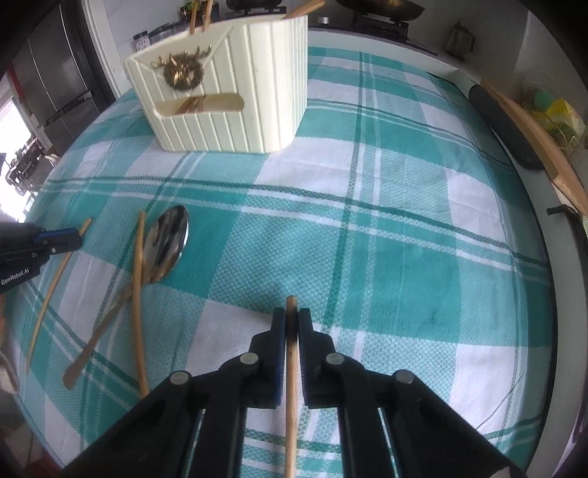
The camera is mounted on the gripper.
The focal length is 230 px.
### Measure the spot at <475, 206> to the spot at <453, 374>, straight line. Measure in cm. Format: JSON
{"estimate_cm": 16.2}

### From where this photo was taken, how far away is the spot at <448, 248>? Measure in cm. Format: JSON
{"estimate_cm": 15.0}

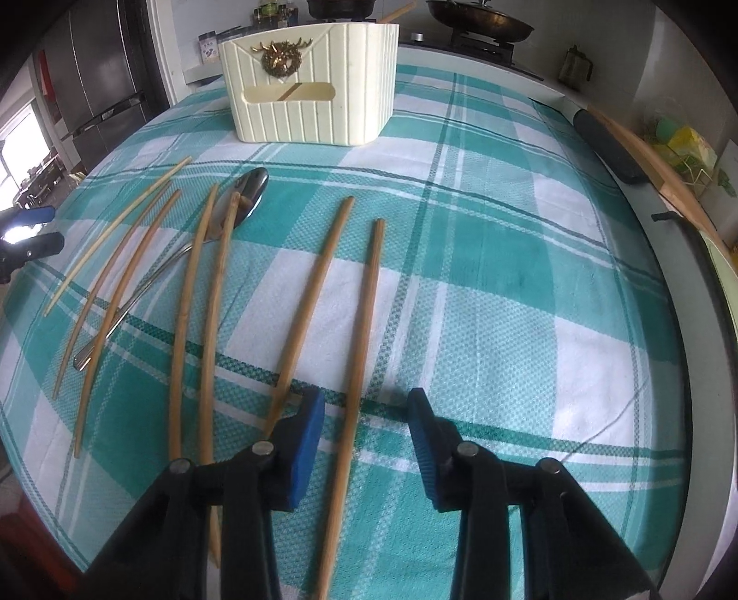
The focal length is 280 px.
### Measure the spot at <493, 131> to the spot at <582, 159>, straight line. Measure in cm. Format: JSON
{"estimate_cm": 15.9}

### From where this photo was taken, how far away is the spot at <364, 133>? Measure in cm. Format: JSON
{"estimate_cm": 22.5}

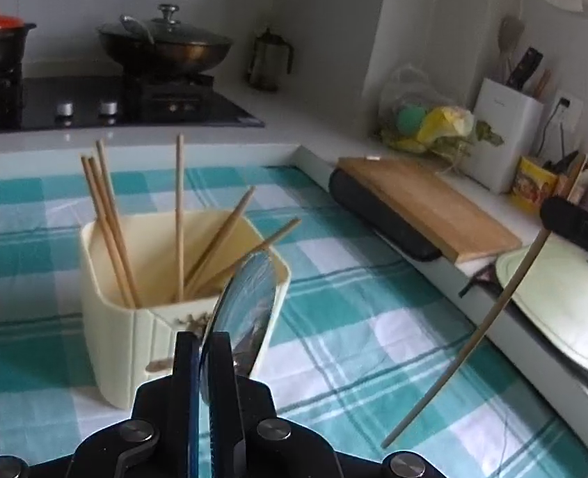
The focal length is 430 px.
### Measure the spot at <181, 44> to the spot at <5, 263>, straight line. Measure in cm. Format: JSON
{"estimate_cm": 57.7}

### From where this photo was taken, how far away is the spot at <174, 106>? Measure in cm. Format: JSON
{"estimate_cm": 89.9}

